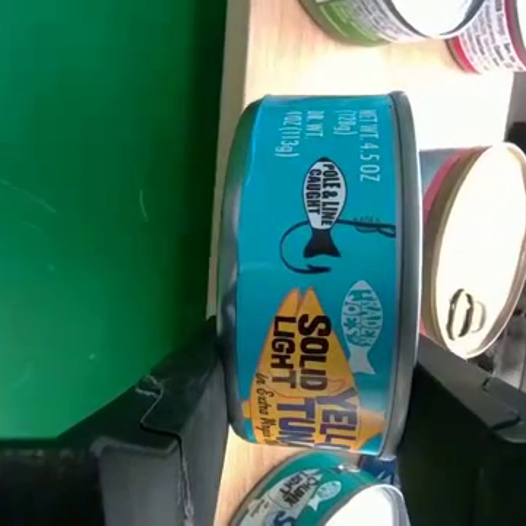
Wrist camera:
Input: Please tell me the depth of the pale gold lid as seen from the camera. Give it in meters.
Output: 0.181 metres.
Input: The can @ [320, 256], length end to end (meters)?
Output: 0.069 metres.
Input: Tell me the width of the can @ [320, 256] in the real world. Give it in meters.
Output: 0.035 metres.
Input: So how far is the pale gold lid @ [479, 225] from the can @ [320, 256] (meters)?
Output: 0.124 metres.
